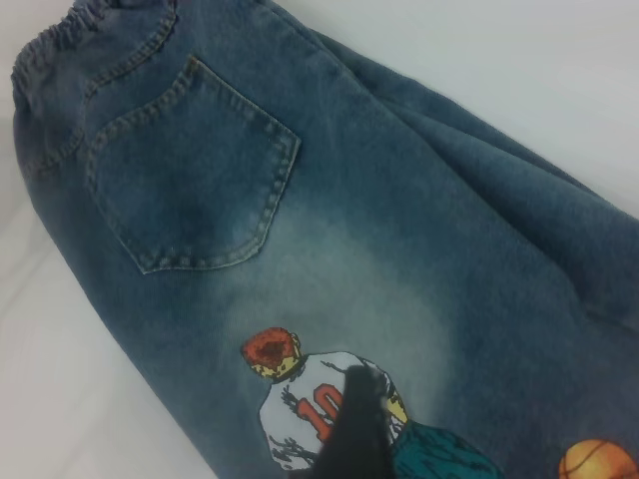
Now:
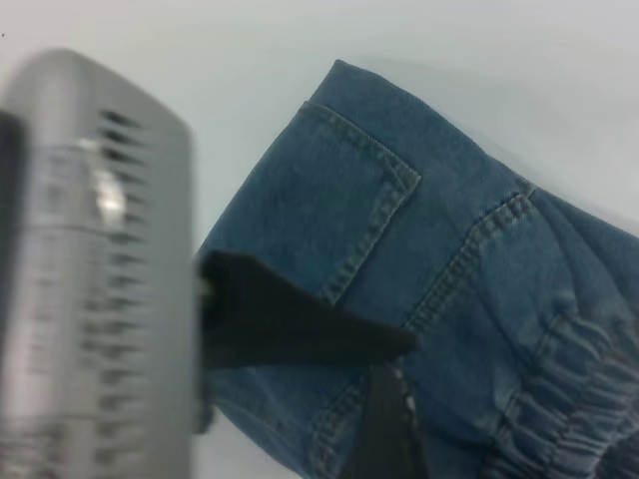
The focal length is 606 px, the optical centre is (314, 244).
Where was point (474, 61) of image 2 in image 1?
[556, 79]
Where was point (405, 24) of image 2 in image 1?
[473, 40]
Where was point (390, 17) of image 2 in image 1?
[456, 33]
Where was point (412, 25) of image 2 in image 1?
[482, 41]
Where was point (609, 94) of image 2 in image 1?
out of view
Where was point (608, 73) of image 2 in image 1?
out of view
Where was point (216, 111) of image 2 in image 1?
hidden
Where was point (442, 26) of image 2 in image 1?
[518, 42]
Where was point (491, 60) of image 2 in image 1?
[577, 78]
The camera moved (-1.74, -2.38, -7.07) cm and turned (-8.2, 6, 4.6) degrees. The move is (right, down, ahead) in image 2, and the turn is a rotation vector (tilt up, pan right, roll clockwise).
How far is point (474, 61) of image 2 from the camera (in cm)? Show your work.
Same point in image 1: (556, 79)
Lens distortion: small
With the camera's turn undone = (556, 79) rotated by (8.2, -6, -4.6) degrees = (478, -28)
Disparity in y = -28 − 61 = -89 px
Pixels from centre = -28 − 244 = -272 px
Depth = (focal length × move down − pixels from centre × move ahead) ÷ disparity = (606 × (-2.38) − (-272) × (-7.07)) ÷ (-89) = (-1442.28 − 1923.04) ÷ (-89) = -3365.32 ÷ (-89) = 37.8 cm
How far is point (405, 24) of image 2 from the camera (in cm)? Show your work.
Same point in image 1: (473, 40)
Lens distortion: small
With the camera's turn undone = (473, 40) rotated by (8.2, -6, -4.6) degrees = (393, -67)
Disparity in y = -67 − 24 = -91 px
Pixels from centre = -67 − 244 = -311 px
Depth = (focal length × move down − pixels from centre × move ahead) ÷ disparity = (606 × (-2.38) − (-311) × (-7.07)) ÷ (-91) = (-1442.28 − 2198.77) ÷ (-91) = -3641.05 ÷ (-91) = 40.0 cm
